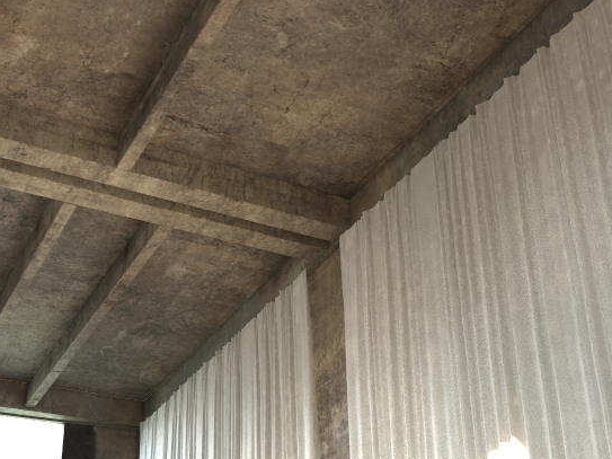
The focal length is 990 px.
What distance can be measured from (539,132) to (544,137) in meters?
0.12

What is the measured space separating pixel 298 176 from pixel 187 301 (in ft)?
14.5

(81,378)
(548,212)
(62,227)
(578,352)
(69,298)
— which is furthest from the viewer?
(81,378)

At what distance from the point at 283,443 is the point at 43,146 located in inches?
219

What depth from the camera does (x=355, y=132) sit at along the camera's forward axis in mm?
13748

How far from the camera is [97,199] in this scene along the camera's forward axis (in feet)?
46.1

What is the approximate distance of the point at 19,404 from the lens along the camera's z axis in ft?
67.9

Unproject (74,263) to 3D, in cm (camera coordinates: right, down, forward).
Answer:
(-384, 58, 1668)

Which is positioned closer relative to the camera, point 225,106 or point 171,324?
point 225,106

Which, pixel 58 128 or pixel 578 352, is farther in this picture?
pixel 58 128

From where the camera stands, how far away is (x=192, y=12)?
1171 cm

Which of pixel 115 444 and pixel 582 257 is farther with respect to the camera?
pixel 115 444

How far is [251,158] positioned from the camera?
14.2m

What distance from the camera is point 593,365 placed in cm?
933

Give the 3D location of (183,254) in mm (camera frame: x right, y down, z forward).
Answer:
(-2024, 422, 16496)

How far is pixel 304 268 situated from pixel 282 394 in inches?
81.9

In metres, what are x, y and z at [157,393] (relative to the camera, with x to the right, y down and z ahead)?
(-3.22, 3.54, 21.38)

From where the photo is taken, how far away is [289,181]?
580 inches

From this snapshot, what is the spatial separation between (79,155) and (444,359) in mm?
5498

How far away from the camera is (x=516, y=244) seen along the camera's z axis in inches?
429

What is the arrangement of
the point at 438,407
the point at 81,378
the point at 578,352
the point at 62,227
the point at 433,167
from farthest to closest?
the point at 81,378 > the point at 62,227 > the point at 433,167 > the point at 438,407 > the point at 578,352

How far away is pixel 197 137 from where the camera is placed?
13.8 meters

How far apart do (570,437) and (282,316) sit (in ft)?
23.9
